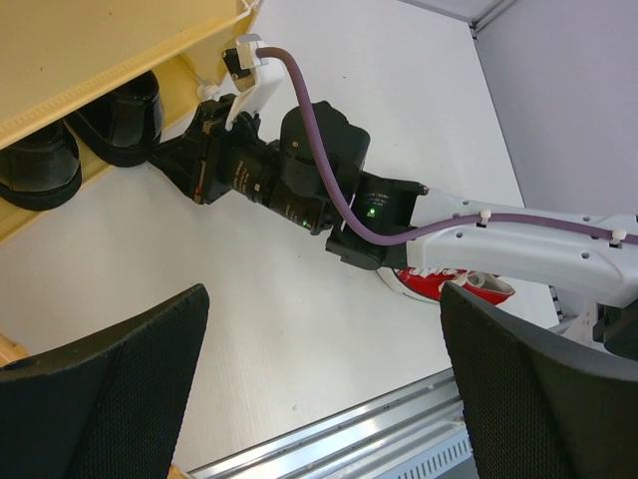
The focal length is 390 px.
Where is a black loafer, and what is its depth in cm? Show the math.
Location: (118, 125)
Opposite edges: (89, 147), (162, 107)
Size in pixels = √((162 − 89)² + (147 − 107)²) = 83 px
Physical size ≈ 9.2 cm
Distance from the camera = focal length × physical size ÷ size in pixels = 390 × 9.2 ÷ 83 = 43.2 cm
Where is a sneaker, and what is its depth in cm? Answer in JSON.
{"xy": [422, 284], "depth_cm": 57.9}
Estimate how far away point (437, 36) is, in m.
0.826
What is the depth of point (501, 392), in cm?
8.9
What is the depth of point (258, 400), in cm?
45.3
